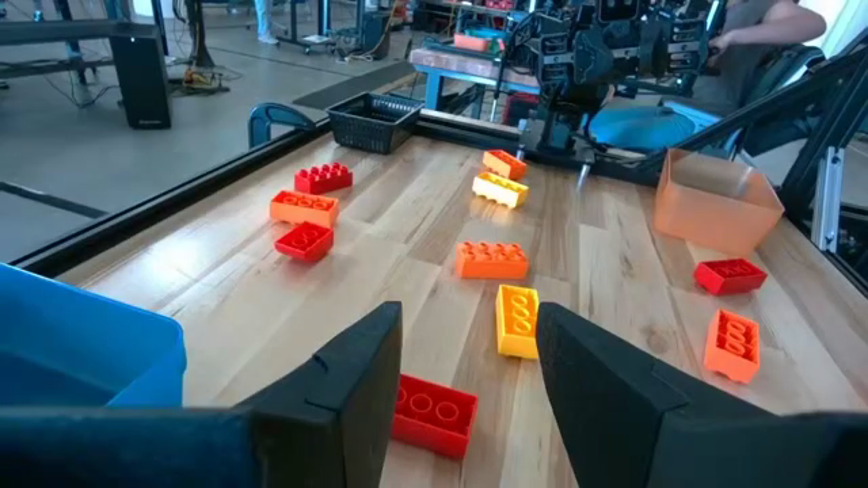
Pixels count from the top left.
Q: Would cropping away the right half of this picture keep the long orange block near (734,331) in view?
A: no
Q: Knock the yellow-orange block near (517,305) into the long orange block near (734,331): which way does the long orange block near (734,331) go on camera, right or left?
A: right
Q: If a robot asked for the item further left, in the camera's view, chose wrongly, which did it take, the small red block near (305,243) or the yellow-orange block near (517,305)?
A: the yellow-orange block
Q: Which is nearer to bumping into the bottom border of the picture: the small red block near (305,243) or the long orange block near (734,331)?
A: the long orange block
Q: Which direction, right or left, would the small red block near (305,243) travel in this view if relocated farther from the gripper on the same side?
A: left
Q: Suppose a haze effect is added that grows stronger toward the bottom of the picture; which of the small red block near (305,243) or the long orange block near (734,331) looks hazier?
A: the long orange block
